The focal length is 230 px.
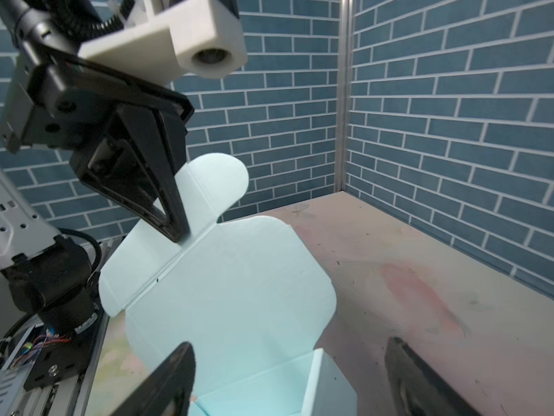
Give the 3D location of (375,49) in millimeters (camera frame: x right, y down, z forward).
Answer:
(281, -420, 670)

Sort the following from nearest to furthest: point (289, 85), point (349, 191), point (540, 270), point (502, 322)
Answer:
1. point (502, 322)
2. point (540, 270)
3. point (289, 85)
4. point (349, 191)

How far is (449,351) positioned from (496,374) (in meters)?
0.054

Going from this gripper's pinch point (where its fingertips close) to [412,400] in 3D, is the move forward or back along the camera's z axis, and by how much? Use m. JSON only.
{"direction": "back", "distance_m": 0.022}

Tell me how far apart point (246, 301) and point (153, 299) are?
0.085 meters

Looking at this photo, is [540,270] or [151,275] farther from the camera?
[540,270]

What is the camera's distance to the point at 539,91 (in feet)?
1.251

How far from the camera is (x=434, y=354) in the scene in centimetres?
31.8

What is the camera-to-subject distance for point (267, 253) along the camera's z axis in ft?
0.485

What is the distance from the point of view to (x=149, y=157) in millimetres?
147

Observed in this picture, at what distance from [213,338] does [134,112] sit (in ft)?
0.491

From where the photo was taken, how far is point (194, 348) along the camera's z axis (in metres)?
0.180

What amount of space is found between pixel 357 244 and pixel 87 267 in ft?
1.765

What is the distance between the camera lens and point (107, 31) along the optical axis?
0.163 metres

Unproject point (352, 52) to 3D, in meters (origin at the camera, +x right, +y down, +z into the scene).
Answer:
(0.241, -0.458, 0.751)

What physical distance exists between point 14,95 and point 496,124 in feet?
2.127

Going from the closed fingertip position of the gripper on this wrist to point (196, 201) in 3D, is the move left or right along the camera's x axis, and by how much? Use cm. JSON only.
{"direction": "left", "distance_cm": 5.5}

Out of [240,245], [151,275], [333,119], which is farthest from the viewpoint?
[333,119]

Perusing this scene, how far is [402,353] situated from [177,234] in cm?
14.0

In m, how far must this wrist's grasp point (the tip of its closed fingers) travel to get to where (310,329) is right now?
0.060

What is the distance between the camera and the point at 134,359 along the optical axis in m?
0.354

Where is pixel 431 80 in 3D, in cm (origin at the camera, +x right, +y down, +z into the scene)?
(36.2, -27.7, 54.2)

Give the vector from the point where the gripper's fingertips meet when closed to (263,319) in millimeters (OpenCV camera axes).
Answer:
(-11, 16, 62)

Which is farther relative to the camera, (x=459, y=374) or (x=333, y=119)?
(x=333, y=119)

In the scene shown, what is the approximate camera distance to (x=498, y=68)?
0.427 metres

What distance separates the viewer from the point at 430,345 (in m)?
0.331

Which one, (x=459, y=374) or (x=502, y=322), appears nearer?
(x=459, y=374)
